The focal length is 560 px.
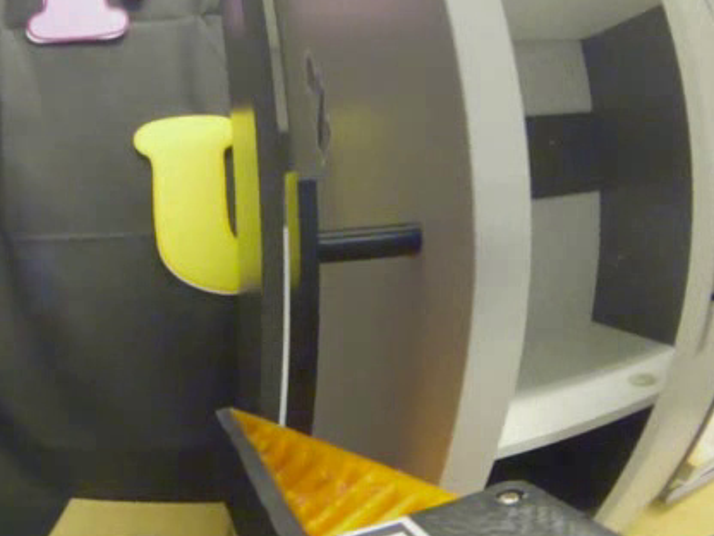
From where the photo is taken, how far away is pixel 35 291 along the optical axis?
31.15 inches

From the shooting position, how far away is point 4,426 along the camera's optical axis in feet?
2.626

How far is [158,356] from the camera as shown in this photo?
88.6 cm

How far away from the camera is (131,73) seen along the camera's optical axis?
2.746 feet

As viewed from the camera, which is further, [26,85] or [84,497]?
[84,497]

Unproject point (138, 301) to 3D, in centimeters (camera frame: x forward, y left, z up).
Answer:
(86.1, 35.5, -6.9)

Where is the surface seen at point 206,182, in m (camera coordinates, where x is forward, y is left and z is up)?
(0.873, 0.248, 0.160)

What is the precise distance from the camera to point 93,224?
82.2 centimetres

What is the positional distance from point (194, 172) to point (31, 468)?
0.689m

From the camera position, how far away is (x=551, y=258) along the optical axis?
0.786 m

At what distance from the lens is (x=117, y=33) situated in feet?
2.707

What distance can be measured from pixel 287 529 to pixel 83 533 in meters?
0.931

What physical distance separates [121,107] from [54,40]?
198 millimetres

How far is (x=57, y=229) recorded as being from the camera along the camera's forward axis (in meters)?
0.799

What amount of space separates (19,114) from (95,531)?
2.847 ft

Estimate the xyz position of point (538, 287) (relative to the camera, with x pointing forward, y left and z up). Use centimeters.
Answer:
(78.9, -27.4, -4.6)

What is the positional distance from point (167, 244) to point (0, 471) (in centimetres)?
58.7

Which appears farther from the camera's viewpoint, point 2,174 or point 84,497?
point 84,497

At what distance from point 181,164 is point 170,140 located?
5.2 centimetres

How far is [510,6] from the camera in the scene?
53.2 centimetres
